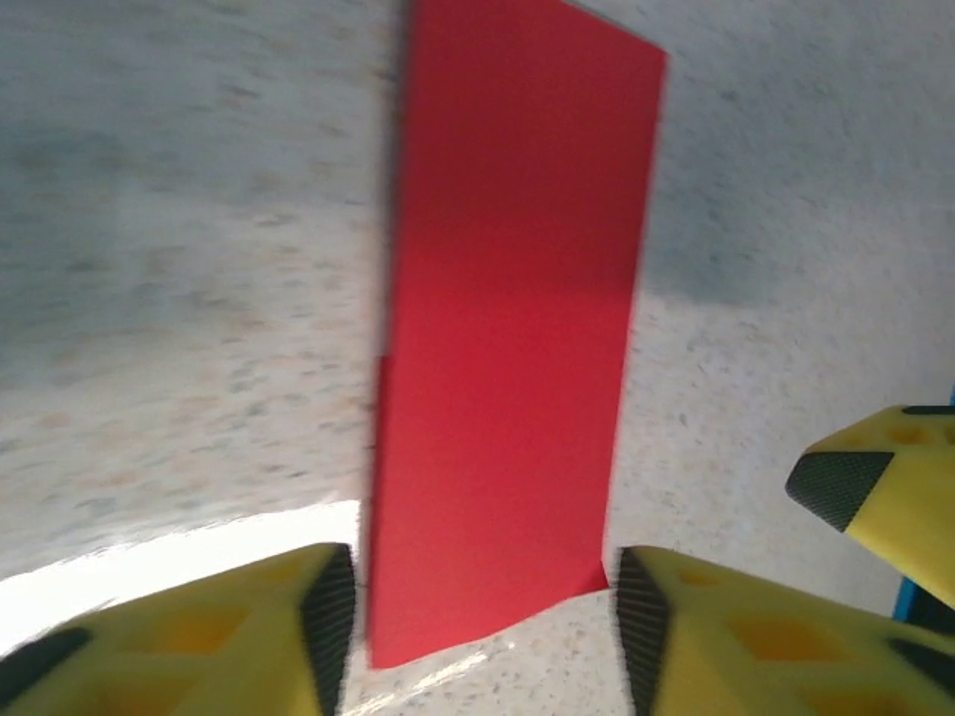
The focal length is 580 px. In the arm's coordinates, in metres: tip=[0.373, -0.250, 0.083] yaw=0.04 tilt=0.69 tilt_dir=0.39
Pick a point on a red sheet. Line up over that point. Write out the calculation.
Red sheet: at (531, 97)
Going straight down, the gripper lands at: (317, 435)
Error right in the image ≈ 0.069 m
Error up in the image ≈ 0.086 m
Image right, in the arm's axes = (cos(yaw), sin(yaw)) = (cos(0.04), sin(0.04)) = (0.999, 0.040)
Image up, in the arm's axes = (-sin(yaw), cos(yaw)) = (-0.040, 0.999)
Move = error right × image right + error up × image up = 0.069 × (0.999, 0.040) + 0.086 × (-0.040, 0.999) = (0.065, 0.089) m
Goal = tip + move = (0.373, -0.250) + (0.065, 0.089) = (0.438, -0.161) m
Length of the move = √(0.065² + 0.089²) = 0.110 m
Lined up before moving (within 0.02 m)? 0.110 ≥ 0.02, so no
